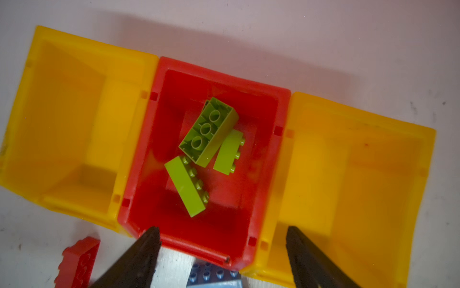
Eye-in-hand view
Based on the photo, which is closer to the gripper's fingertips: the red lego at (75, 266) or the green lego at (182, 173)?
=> the green lego
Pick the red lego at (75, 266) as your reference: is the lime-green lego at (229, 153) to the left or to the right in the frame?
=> right
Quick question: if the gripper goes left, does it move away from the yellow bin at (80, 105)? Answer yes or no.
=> no
